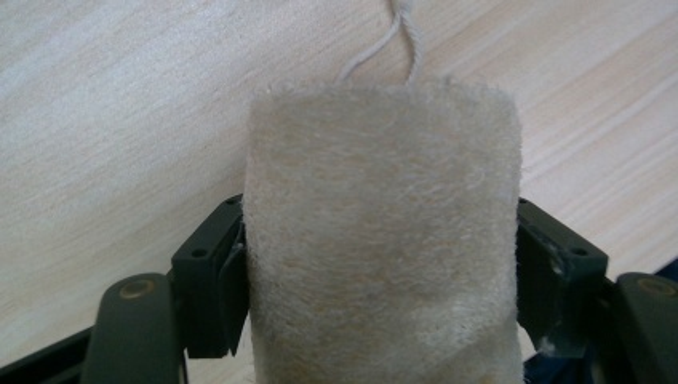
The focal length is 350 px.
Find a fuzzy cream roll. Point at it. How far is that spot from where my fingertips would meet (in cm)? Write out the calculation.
Where the fingertips would meet: pixel (368, 215), depth ≈ 11.4 cm
Fuzzy cream roll: pixel (381, 240), depth ≈ 6.3 cm
Ahead = object depth - fingertip depth = 6.3 - 11.4 = -5.1 cm
Right of the fingertips ≈ -0.2 cm
Down from the fingertips ≈ 0.1 cm
Total distance = √(ahead² + right² + down²) = √((-5.1)² + (-0.2)² + 0.1²) = 5.1 cm
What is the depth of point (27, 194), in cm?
10.1
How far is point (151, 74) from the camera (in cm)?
9.9
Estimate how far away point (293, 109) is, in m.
0.063
